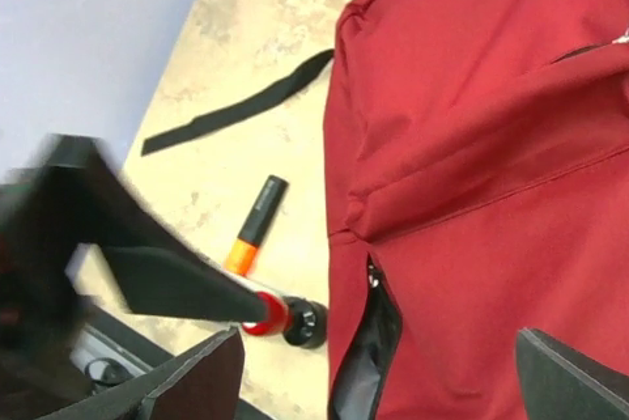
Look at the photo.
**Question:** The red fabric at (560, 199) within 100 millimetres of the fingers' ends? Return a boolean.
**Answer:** False

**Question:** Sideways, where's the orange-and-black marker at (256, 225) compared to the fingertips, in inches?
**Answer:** Left by 4.9 inches.

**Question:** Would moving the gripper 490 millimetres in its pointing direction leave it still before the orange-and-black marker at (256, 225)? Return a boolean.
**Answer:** False

